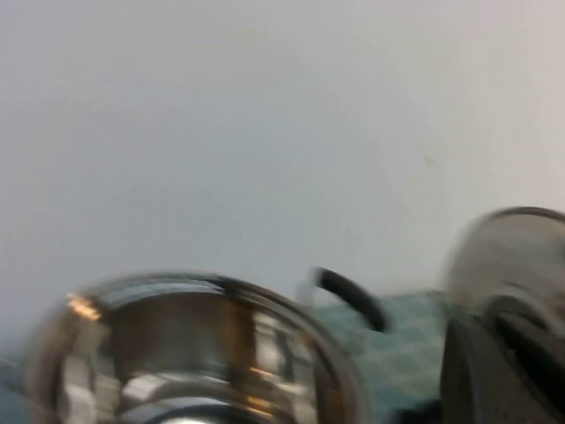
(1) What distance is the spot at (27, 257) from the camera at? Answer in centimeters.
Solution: approximately 55.9 centimeters
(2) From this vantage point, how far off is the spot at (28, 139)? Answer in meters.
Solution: approximately 0.506 meters
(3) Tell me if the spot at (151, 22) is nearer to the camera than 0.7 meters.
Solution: yes
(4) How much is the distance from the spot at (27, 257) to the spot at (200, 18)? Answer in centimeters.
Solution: approximately 30.1 centimeters
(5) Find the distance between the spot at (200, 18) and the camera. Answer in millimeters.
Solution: approximately 514 millimeters
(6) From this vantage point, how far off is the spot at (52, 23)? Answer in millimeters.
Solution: approximately 467 millimeters
